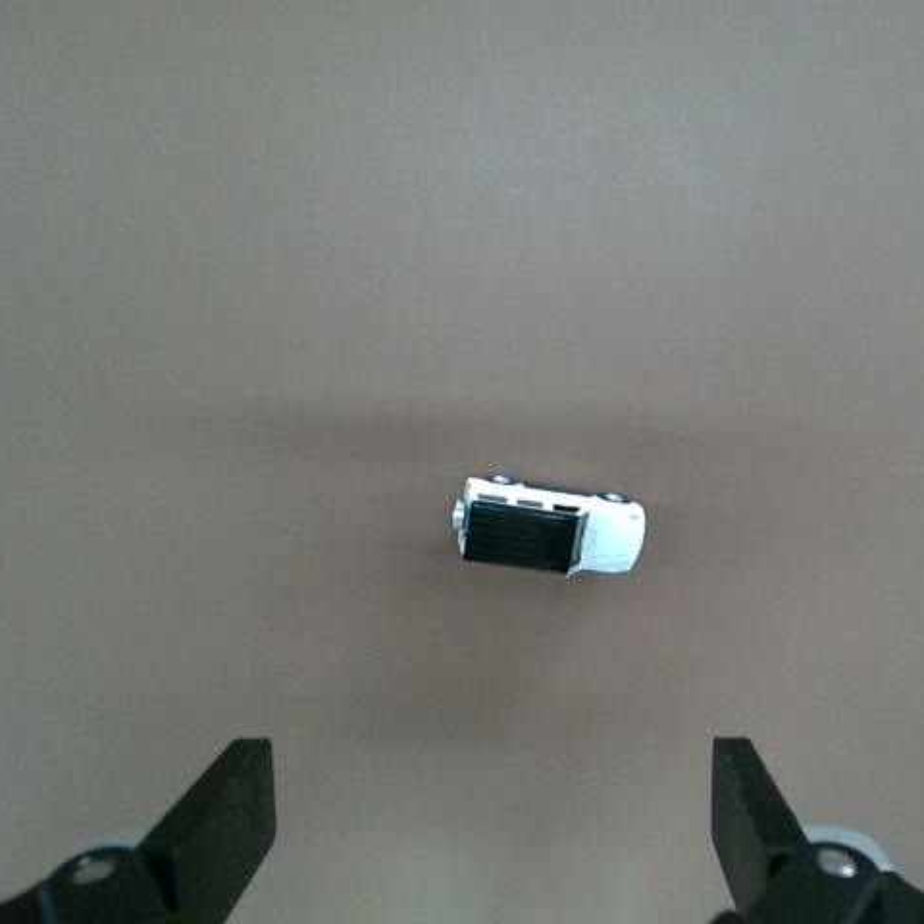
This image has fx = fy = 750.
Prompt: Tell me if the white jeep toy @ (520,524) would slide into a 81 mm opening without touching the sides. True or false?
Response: true

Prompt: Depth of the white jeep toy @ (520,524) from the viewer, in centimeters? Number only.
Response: 48

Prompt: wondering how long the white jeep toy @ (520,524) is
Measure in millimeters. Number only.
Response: 127

